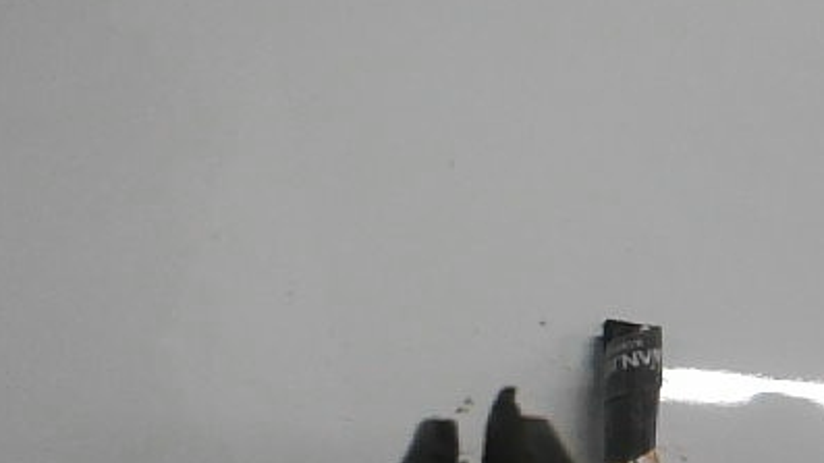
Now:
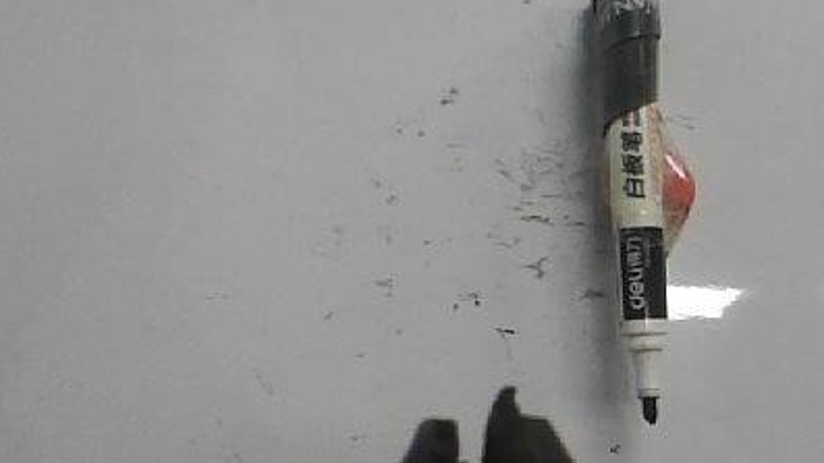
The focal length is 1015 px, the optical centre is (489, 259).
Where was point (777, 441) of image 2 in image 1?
out of view
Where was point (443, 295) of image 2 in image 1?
out of view
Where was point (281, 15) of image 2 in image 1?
[316, 315]
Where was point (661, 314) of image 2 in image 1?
out of view
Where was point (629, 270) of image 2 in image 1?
out of view
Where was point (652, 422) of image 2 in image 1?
out of view
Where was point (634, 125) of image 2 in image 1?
out of view
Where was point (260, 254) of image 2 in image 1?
out of view
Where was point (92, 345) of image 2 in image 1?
out of view
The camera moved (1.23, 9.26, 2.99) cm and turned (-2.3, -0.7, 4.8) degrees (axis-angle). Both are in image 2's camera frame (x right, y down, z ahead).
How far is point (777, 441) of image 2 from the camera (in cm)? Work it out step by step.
Same point in image 1: out of view, so can't triangulate
Depth ≈ 31.7 cm
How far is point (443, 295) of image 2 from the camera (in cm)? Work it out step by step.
Same point in image 1: out of view, so can't triangulate
Depth ≈ 33.0 cm
